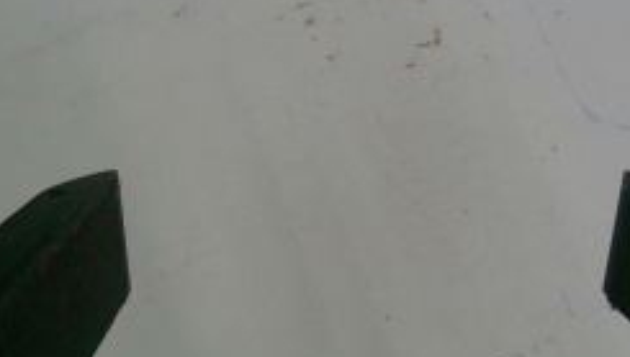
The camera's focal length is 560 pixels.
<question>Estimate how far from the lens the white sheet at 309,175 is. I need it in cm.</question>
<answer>It's about 28.0 centimetres away.</answer>
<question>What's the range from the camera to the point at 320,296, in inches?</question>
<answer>It's roughly 10.7 inches from the lens.</answer>
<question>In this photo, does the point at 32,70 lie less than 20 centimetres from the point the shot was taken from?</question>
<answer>nope</answer>
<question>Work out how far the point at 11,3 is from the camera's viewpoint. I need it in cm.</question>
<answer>Close to 28.8 centimetres.</answer>
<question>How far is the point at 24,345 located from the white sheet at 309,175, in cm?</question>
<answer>I get 21.9 centimetres.</answer>
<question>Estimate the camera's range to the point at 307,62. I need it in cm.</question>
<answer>I'd say 29.0 centimetres.</answer>
